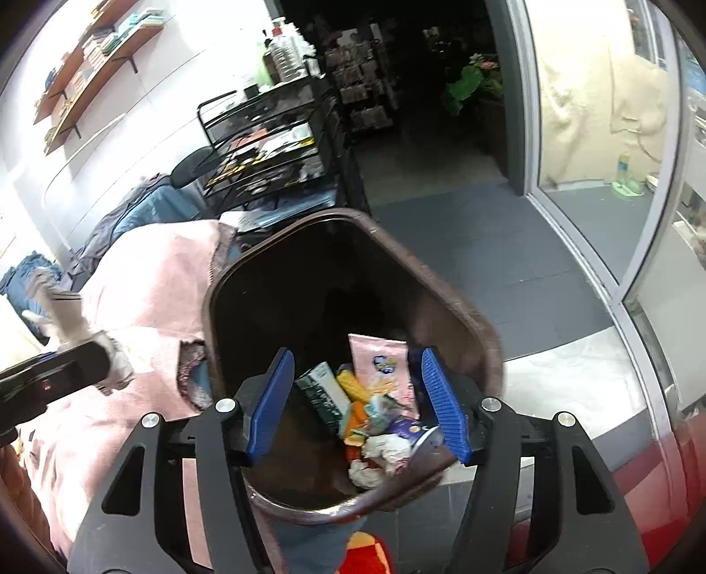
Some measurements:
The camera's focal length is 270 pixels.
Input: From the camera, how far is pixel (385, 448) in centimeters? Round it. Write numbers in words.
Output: Twenty-nine centimetres.
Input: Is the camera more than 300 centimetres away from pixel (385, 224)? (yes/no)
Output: No.
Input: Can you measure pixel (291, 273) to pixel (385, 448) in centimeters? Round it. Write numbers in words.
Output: Twenty-six centimetres.
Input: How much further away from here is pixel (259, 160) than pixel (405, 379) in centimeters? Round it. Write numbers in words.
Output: Nineteen centimetres.
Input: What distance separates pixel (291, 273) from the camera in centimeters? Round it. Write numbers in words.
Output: Thirty-five centimetres.
